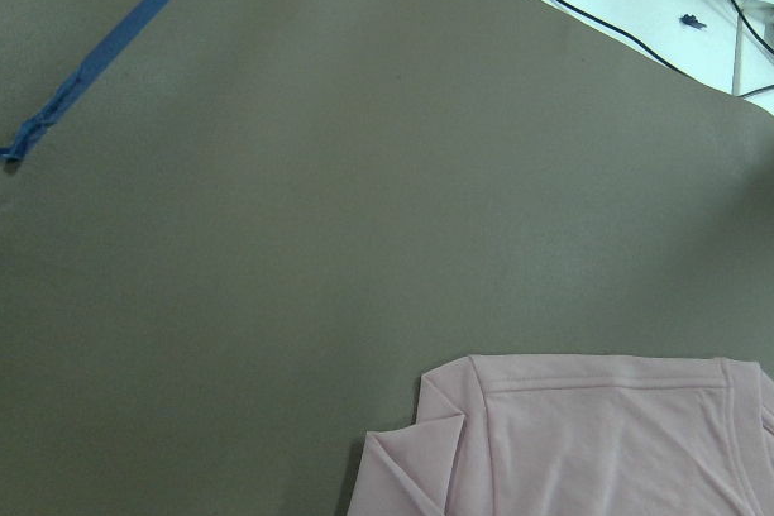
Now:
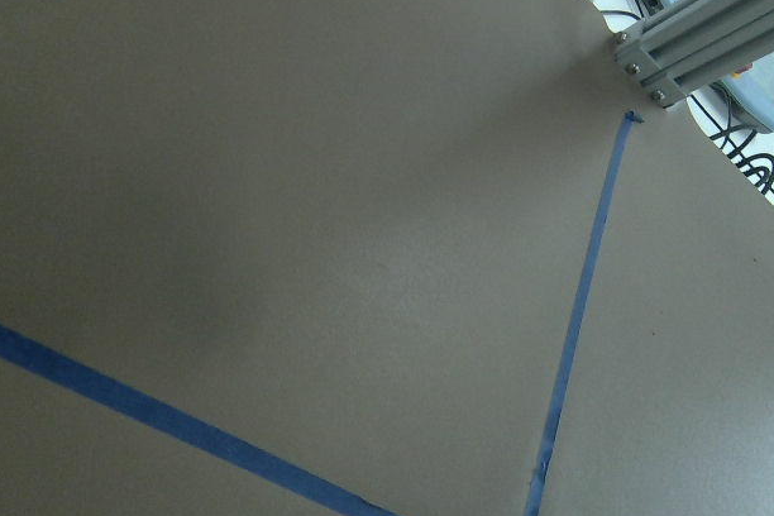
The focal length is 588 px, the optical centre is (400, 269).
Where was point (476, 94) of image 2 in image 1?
[640, 256]
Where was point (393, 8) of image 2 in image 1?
[523, 182]
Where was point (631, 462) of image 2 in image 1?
out of view
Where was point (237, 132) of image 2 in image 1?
[366, 385]
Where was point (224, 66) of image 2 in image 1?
[343, 308]
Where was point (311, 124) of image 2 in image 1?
[451, 351]
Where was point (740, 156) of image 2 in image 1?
out of view
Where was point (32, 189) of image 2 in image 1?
out of view
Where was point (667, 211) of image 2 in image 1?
out of view
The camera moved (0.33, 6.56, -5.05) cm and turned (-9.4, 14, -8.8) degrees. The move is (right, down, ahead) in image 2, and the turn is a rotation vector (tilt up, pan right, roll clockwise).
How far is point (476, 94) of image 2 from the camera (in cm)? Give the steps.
In image 1: (640, 256)
Lens distortion: small
Corrected for the turn = (640, 256) rotated by (9.4, -14, 8.8) degrees = (493, 187)
Disparity in y = 187 - 94 = 93 px
Pixels from centre = 187 - 269 = -82 px
Depth = (focal length * move down - pixels from centre * move ahead) / disparity = (588 * 6.56 - (-82) * (-5.05)) / 93 = (3857.28 - 414.1) / 93 = 3443.18 / 93 = 37.0 cm
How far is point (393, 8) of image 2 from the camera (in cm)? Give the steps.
In image 1: (523, 182)
Lens distortion: small
Corrected for the turn = (523, 182) rotated by (9.4, -14, 8.8) degrees = (399, 93)
Disparity in y = 93 - 8 = 85 px
Pixels from centre = 93 - 269 = -176 px
Depth = (focal length * move down - pixels from centre * move ahead) / disparity = (588 * 6.56 - (-176) * (-5.05)) / 85 = (3857.28 - 888.8) / 85 = 2968.48 / 85 = 34.9 cm
